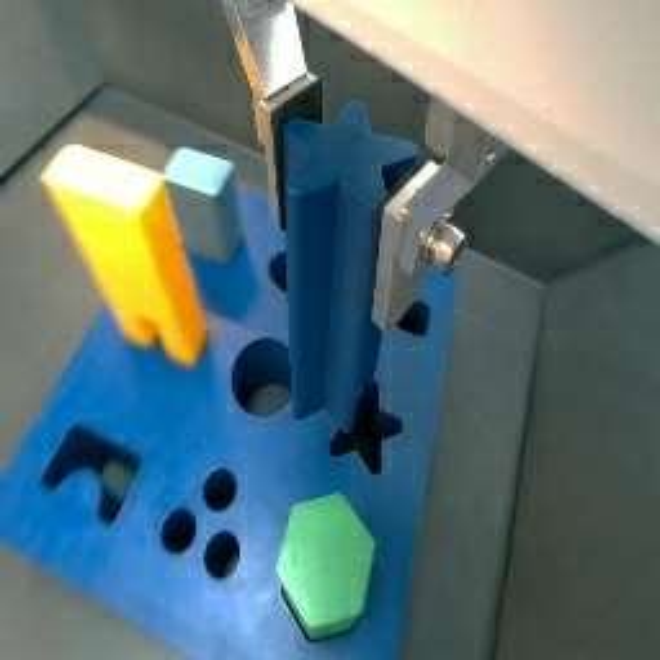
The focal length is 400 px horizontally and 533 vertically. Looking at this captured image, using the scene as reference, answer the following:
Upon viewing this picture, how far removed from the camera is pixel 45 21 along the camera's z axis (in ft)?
1.426

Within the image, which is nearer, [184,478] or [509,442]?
[184,478]

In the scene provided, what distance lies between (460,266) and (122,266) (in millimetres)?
275

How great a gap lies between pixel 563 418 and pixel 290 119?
0.244m

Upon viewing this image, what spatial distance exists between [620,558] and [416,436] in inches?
4.47

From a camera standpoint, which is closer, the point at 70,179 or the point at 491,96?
the point at 491,96

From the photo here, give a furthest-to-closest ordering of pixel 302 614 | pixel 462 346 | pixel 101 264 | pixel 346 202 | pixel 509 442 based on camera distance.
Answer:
pixel 462 346, pixel 509 442, pixel 101 264, pixel 302 614, pixel 346 202

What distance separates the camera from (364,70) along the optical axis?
1.117ft

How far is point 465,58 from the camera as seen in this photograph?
7.1 cm

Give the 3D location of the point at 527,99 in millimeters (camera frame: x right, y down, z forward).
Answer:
(34, -29, 67)

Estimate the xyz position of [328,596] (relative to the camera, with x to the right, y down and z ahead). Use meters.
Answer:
(0.002, 0.079, 0.159)

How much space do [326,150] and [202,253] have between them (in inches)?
7.43

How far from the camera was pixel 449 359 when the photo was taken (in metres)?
0.322

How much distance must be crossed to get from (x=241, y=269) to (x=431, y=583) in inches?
8.05

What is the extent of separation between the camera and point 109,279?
0.741 ft

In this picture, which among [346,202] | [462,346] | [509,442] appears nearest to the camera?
[346,202]

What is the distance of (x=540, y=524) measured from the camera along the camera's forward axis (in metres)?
0.250

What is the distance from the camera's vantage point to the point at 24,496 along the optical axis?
8.78 inches

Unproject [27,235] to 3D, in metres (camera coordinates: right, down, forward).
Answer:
(-0.275, -0.066, 0.370)

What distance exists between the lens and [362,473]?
0.232m

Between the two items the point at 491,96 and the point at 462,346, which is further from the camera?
the point at 462,346

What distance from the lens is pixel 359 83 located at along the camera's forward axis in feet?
1.142

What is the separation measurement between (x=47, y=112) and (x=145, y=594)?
0.412 m
